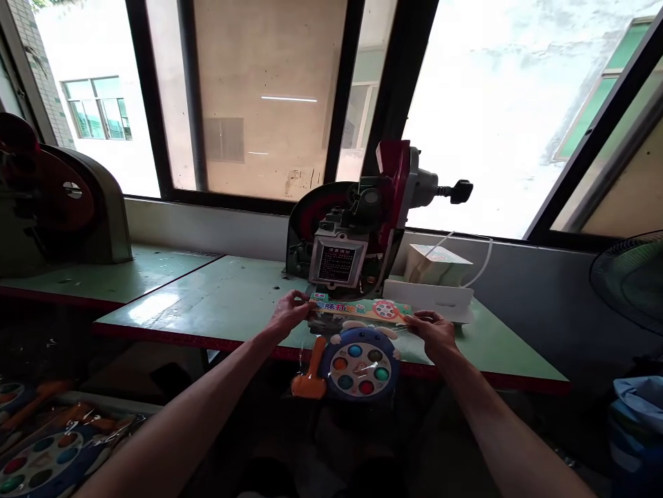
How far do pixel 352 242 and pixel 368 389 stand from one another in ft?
1.183

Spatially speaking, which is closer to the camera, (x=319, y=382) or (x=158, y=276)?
(x=319, y=382)

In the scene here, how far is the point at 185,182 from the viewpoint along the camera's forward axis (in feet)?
3.573

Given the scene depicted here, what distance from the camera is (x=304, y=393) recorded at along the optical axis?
381 millimetres

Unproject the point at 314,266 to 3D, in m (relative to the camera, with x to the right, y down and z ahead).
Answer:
(-0.032, 0.045, 0.418)

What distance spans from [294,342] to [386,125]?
989 mm

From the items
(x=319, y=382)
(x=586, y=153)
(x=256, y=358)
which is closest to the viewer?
(x=256, y=358)

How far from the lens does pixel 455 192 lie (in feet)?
1.351

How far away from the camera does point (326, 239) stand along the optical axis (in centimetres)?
39.0

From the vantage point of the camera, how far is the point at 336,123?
0.849 meters

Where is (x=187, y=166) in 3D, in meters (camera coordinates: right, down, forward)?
(-0.674, -0.515, 1.040)

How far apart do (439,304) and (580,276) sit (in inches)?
30.03

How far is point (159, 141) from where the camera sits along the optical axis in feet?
3.368

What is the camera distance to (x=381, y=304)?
513 mm

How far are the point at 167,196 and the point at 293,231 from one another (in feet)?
2.907

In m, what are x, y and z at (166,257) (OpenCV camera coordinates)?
(-0.742, 0.051, 0.995)

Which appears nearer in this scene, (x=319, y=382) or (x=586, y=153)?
(x=319, y=382)

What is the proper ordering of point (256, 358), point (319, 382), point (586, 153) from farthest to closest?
point (586, 153) → point (319, 382) → point (256, 358)

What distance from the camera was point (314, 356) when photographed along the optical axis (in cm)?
42.5

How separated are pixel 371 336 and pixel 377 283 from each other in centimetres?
14.3

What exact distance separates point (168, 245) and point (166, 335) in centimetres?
91.4

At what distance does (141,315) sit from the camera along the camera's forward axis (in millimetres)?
522
